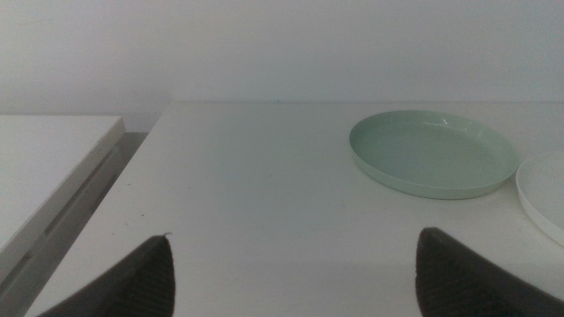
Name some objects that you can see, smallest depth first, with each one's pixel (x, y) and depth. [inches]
white round plate: [539, 179], 17.1 in
light green round tray: [419, 153], 18.8 in

